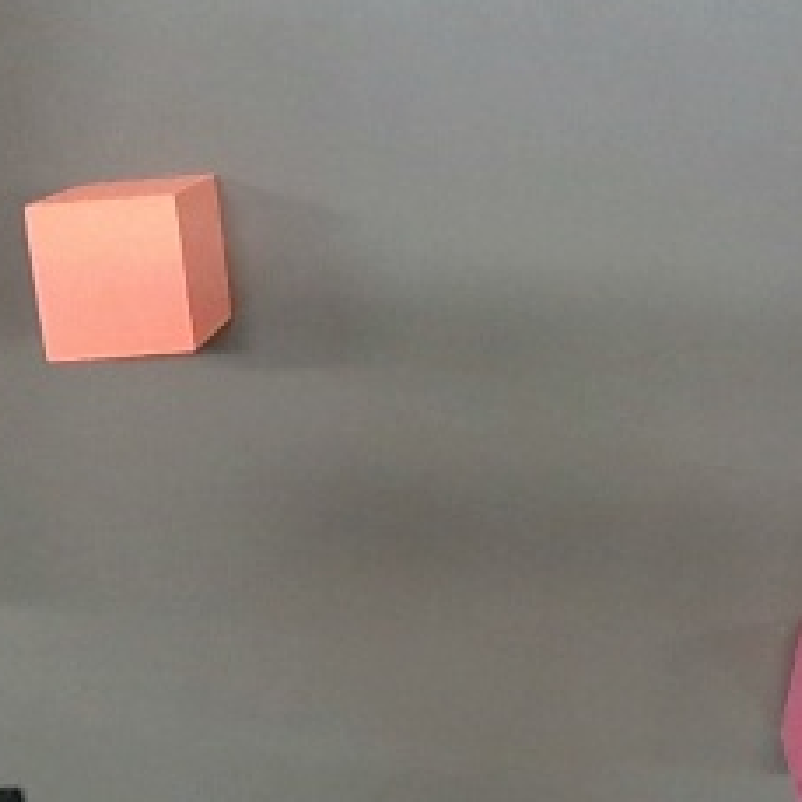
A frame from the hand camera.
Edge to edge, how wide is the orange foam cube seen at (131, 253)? 77 millimetres
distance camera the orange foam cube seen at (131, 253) 520 millimetres
